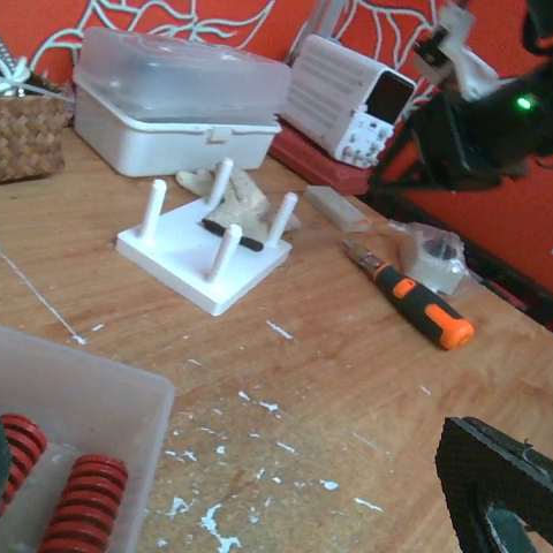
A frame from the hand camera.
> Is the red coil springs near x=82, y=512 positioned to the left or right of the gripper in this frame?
Left.
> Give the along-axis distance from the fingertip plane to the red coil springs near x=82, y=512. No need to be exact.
0.06 metres.
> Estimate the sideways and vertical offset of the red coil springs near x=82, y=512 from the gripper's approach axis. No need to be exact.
0.06 metres left / 0.11 metres down.
